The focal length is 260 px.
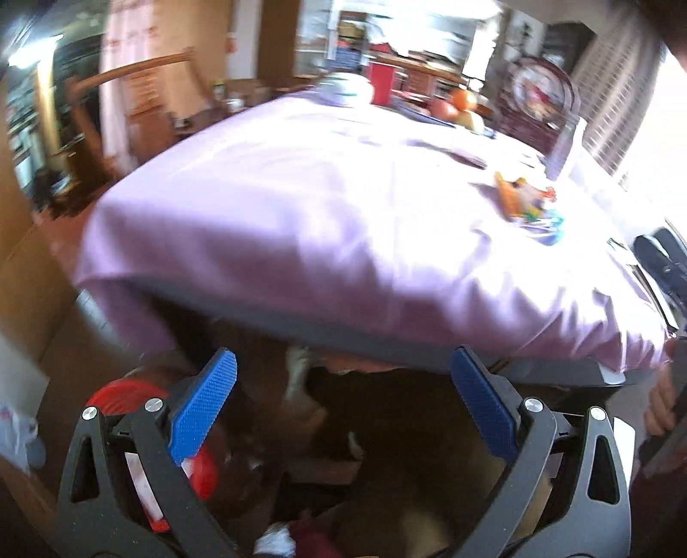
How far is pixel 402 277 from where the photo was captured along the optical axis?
18.2 cm

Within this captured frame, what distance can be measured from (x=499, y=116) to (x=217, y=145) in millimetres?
797

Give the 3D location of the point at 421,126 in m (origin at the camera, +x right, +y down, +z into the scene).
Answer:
(0.174, -0.340, 0.516)

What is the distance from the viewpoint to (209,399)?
8.1 centimetres

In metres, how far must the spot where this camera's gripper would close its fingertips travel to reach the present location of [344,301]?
0.061

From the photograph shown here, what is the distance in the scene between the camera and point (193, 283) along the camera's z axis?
0.674 feet

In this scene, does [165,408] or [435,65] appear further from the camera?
[435,65]

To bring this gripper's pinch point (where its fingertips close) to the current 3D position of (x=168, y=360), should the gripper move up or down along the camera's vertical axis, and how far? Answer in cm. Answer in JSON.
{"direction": "down", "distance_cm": 15.8}

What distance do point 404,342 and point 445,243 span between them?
92mm

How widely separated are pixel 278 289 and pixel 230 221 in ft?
0.219

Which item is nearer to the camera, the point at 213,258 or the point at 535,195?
the point at 213,258

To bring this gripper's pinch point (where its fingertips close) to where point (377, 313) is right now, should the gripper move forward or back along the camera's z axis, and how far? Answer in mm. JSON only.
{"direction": "forward", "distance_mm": 59}

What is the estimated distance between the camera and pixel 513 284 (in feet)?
0.613

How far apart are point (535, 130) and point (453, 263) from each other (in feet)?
2.534

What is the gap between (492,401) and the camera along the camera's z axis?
0.231ft

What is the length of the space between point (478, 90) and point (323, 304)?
12.240 ft

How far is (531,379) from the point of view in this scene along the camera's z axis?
0.774ft

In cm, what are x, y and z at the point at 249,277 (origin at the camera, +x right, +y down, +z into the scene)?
(-7.4, 0.1, 19.6)

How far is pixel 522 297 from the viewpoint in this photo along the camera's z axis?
18.1 cm

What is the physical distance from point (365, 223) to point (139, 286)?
0.906 feet

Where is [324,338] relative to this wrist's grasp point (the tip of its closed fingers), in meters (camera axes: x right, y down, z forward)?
(-0.018, 0.023, 0.106)

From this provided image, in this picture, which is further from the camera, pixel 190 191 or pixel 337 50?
pixel 337 50

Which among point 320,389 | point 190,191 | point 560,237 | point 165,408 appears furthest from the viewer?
point 320,389

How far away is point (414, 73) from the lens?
3.438ft

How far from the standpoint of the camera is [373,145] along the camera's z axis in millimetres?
376

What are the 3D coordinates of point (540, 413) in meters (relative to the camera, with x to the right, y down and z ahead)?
(0.061, 0.043, 0.057)

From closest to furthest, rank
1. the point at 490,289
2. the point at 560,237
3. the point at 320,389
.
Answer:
the point at 490,289, the point at 560,237, the point at 320,389
